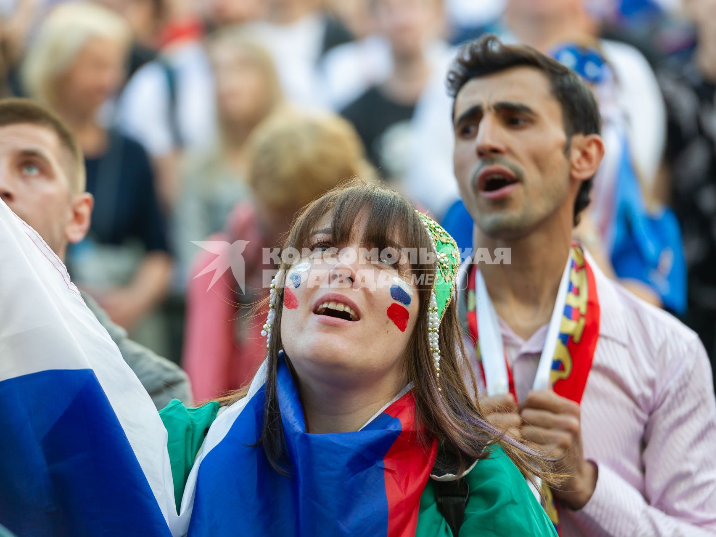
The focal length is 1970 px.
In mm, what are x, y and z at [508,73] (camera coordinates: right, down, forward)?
(501, -649, 6569)

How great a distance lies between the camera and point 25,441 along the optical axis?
4762mm

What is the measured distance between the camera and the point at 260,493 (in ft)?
16.6

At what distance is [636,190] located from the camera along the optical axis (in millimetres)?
9139

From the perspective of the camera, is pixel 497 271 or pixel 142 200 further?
pixel 142 200

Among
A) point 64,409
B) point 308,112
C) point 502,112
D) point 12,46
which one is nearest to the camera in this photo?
point 64,409

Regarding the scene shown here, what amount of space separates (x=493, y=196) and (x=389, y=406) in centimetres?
127

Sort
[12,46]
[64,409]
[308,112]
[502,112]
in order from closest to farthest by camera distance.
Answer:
[64,409]
[502,112]
[308,112]
[12,46]

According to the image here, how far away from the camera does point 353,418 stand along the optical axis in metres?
5.30

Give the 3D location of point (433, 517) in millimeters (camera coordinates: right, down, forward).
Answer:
(195, 639, 5063)

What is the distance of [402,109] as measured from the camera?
12.1m

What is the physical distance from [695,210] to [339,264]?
5693 millimetres

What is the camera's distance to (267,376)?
18.1 feet

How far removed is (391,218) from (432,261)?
19cm

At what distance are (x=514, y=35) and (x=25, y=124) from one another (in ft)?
17.0

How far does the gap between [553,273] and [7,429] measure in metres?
2.32

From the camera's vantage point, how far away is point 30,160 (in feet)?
20.5

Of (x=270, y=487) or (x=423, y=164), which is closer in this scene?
(x=270, y=487)

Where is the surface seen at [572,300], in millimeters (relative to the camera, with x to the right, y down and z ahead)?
(677, 101, 6233)

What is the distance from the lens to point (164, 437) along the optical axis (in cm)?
522

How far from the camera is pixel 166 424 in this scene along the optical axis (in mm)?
5486

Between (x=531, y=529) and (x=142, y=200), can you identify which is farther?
(x=142, y=200)

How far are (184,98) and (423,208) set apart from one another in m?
5.86
